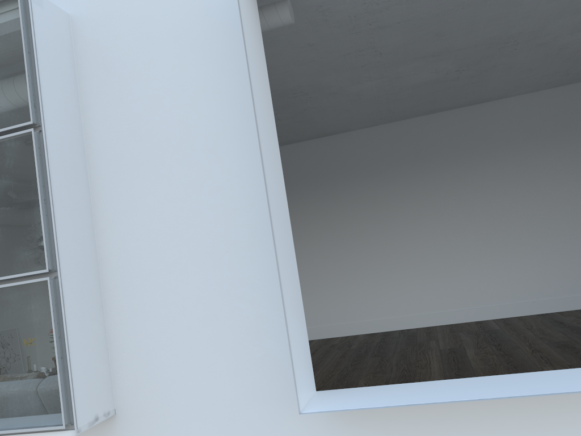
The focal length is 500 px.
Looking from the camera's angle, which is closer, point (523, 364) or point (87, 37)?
point (87, 37)

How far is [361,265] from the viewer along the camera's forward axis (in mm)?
7979

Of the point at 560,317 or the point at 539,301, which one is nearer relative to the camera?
the point at 560,317

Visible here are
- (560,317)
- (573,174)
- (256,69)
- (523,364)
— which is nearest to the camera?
(256,69)

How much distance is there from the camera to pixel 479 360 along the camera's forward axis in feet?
16.8

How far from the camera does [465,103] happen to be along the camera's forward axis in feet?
24.7

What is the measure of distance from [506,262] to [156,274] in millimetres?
6097

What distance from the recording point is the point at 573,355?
15.6ft

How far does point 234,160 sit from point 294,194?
561 cm

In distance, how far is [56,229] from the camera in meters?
2.61

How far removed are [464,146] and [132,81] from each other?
19.6 feet

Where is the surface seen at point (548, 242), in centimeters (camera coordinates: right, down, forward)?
(375, 36, 731)

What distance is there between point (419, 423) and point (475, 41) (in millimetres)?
4164

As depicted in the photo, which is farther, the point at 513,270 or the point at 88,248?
the point at 513,270

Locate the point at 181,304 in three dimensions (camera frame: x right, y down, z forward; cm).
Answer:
(-60, 47, 276)

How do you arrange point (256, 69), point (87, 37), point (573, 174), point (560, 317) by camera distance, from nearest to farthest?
point (256, 69)
point (87, 37)
point (560, 317)
point (573, 174)

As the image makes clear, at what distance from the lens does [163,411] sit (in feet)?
9.02

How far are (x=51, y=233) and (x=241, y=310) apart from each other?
792cm

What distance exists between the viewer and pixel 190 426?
8.87 feet

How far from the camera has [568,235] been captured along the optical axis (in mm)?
7253

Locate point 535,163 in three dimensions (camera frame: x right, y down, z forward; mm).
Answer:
(3613, -806, 7408)

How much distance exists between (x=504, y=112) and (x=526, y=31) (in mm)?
2575

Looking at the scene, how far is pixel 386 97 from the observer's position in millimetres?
6623
